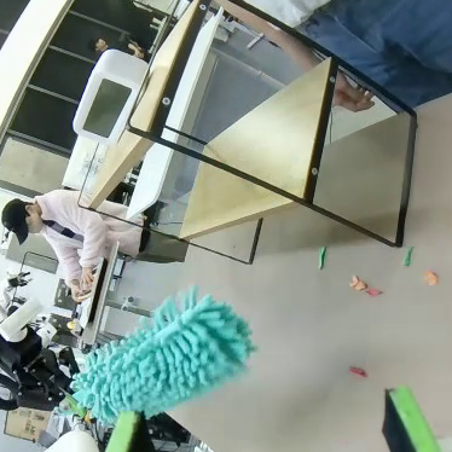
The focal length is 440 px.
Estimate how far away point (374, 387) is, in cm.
50.7
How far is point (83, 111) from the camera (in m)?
0.53
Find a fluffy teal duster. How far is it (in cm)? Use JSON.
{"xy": [192, 347], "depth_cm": 44.3}
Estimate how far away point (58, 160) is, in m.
4.93
